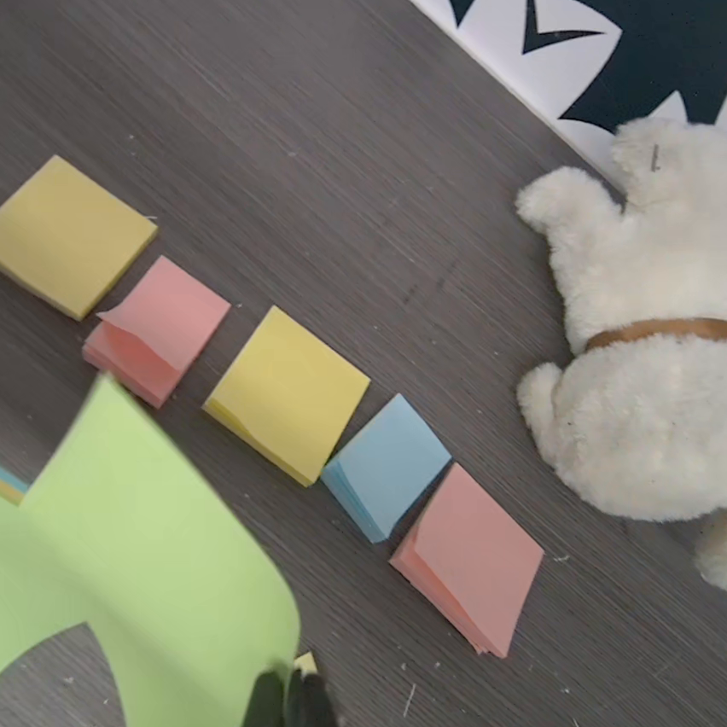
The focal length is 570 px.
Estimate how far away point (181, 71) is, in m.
0.410
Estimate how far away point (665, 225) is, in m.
0.350
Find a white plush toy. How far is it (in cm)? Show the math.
Location: (648, 424)
Edges: (636, 517), (689, 126)
Size in the image = sqrt((689 - 636)^2 + (517 - 126)^2) = 395 px
True size ≈ 22.6 cm
Depth = focal length * true size / size in the image = 570 * 22.6 / 395 = 32.6 cm
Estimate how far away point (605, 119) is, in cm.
50.8
